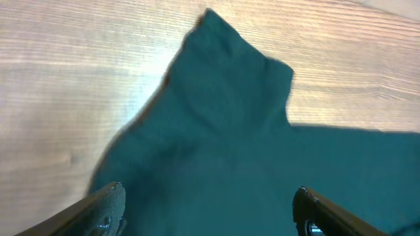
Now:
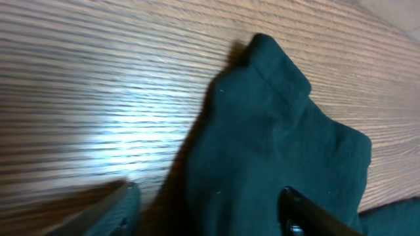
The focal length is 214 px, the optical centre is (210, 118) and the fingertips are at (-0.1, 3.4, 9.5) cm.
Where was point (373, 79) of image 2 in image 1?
[319, 37]
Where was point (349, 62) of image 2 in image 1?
[291, 26]
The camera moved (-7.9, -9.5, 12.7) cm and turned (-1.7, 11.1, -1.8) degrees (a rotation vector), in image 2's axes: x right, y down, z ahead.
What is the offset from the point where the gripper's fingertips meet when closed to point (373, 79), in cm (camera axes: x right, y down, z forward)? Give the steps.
Match in image 1: (319, 37)
Lens distortion: small
Corrected for the turn = (319, 37) rotated by (1.7, -11.1, 1.8) degrees = (274, 39)
Shift in x = 274 - 373 = -99 px
Pixels from centre = 274 - 210 = 64 px
Depth = (focal length × move right - pixels from centre × move ahead) / shift = (214 × (-7.9) - 64 × 12.7) / (-99) = (-1690.6 - 812.8) / (-99) = -2503.4 / (-99) = 25.3 cm
Right of the camera ≈ 19.5 cm
Down from the camera ≈ -4.7 cm
Offset = (right, down, depth) - fingertips = (19.5, -4.7, 25.3) - (-0.1, 3.4, 9.5) = (19.6, -8.1, 15.8) cm
Between the fingers? no
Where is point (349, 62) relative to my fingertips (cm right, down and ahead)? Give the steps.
Match in image 1: (291, 26)
Lens distortion: small
Corrected for the turn = (291, 26) rotated by (1.7, -11.1, 1.8) degrees = (250, 25)
Shift in x = 250 - 349 = -99 px
Pixels from centre = 250 - 210 = 40 px
Depth = (focal length × move right - pixels from centre × move ahead) / shift = (214 × (-7.9) - 40 × 12.7) / (-99) = (-1690.6 - 508) / (-99) = -2198.6 / (-99) = 22.2 cm
Right of the camera ≈ 14.6 cm
Down from the camera ≈ -5.9 cm
Offset = (right, down, depth) - fingertips = (14.6, -5.9, 22.2) - (-0.1, 3.4, 9.5) = (14.7, -9.3, 12.7) cm
Between the fingers? no
